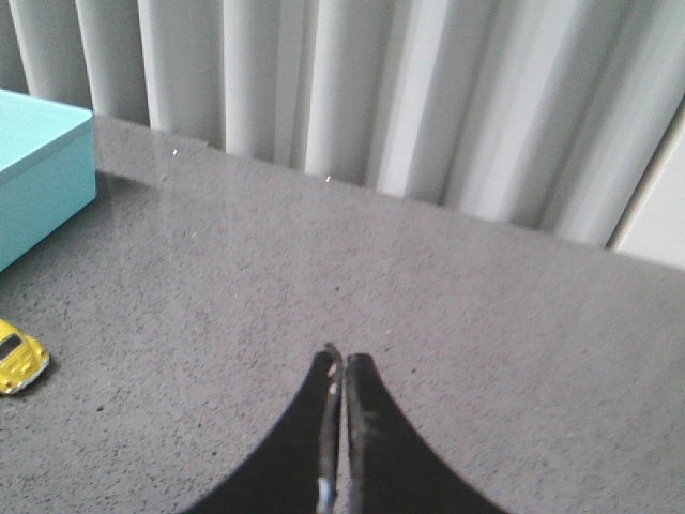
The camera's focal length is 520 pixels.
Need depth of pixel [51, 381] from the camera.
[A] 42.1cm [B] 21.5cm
[A] 42.1cm
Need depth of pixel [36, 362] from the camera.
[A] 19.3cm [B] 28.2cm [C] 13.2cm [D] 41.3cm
[D] 41.3cm
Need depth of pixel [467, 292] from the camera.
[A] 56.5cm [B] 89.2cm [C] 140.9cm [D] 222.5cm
[A] 56.5cm
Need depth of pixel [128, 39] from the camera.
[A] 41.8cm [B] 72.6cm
[B] 72.6cm
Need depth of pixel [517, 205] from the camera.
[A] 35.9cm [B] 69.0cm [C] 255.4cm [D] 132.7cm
[B] 69.0cm
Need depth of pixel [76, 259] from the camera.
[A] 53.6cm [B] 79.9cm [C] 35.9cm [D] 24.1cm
[A] 53.6cm
